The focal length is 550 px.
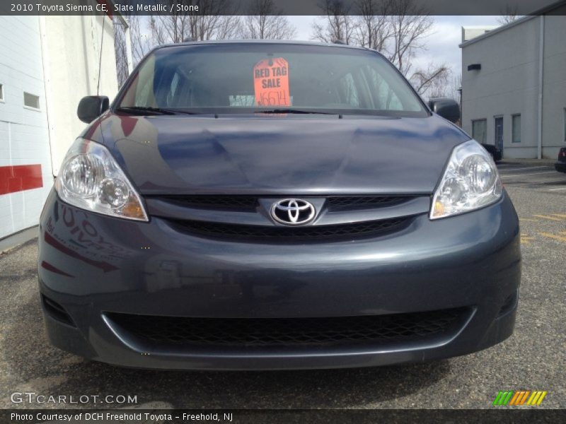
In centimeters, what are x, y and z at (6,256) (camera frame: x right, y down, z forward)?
(-243, 40, 482)

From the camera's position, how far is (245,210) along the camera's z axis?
1776 mm

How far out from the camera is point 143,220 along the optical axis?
1762 mm

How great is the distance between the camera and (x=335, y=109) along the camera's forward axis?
2689mm

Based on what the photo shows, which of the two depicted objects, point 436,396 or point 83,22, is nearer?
point 436,396

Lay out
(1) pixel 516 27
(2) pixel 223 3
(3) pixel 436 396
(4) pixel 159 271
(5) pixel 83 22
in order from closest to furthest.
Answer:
(4) pixel 159 271
(3) pixel 436 396
(5) pixel 83 22
(2) pixel 223 3
(1) pixel 516 27

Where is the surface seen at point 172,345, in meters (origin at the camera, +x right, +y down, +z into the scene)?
(-0.35, 0.42, 1.74)

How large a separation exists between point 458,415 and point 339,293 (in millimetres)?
641

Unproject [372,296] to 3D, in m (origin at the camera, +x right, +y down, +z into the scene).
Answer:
(0.28, 0.26, 1.68)

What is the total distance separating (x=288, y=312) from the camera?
167 cm

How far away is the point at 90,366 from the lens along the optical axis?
228 cm

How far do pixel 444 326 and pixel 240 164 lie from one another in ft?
2.91

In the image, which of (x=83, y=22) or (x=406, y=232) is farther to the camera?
(x=83, y=22)

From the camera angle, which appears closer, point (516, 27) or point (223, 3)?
point (223, 3)

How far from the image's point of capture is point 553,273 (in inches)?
148

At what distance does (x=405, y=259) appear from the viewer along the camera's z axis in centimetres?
170

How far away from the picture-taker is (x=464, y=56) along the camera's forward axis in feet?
95.7

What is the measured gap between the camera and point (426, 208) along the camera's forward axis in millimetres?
1838

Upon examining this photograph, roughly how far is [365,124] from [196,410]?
1.31 metres

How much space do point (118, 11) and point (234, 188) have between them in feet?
45.4

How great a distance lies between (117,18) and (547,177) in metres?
12.3

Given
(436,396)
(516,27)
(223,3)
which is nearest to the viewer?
(436,396)

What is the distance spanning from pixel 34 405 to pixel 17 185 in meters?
4.71
